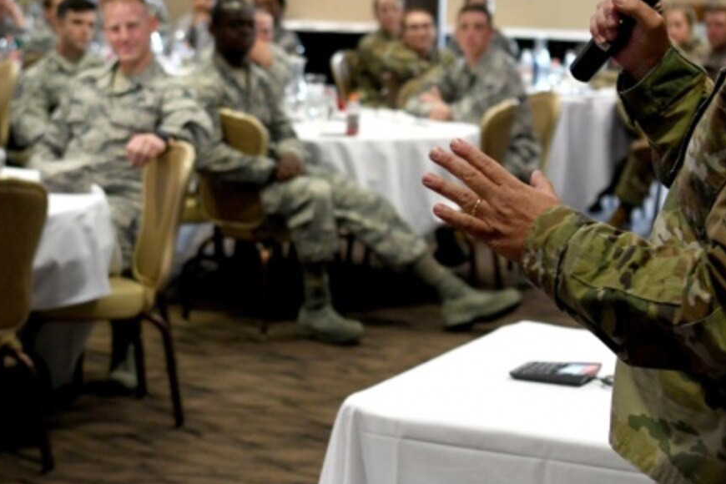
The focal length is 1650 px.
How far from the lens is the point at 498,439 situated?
2.93 meters

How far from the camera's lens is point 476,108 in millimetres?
9181

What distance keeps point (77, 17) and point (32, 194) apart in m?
4.15

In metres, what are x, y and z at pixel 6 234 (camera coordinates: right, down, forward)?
(-1.14, -0.03, 5.23)

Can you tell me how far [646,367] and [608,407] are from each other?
1.11 meters

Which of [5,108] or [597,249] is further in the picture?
[5,108]

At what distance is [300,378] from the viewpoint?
272 inches

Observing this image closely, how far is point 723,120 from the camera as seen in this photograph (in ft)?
6.63

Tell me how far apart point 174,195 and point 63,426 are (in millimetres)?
942

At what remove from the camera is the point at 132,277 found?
618cm

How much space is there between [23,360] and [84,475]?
1.43ft

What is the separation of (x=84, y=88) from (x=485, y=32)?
318cm

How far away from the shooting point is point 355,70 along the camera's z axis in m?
10.5

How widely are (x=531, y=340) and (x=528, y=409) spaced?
549 mm

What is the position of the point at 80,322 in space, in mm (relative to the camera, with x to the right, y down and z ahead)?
(-1066, 303, 6220)

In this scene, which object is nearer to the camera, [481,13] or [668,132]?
[668,132]

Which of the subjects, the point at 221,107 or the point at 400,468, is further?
the point at 221,107

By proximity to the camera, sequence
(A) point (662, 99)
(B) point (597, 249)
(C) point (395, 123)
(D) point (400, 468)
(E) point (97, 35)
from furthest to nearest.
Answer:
(E) point (97, 35), (C) point (395, 123), (D) point (400, 468), (A) point (662, 99), (B) point (597, 249)

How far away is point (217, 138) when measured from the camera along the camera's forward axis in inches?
287

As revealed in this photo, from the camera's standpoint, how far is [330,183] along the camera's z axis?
781 cm

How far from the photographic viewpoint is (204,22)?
13295 mm

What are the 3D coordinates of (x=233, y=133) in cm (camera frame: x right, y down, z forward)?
(-60, -50, 752)

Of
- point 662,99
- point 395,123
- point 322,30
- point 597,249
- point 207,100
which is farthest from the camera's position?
point 322,30
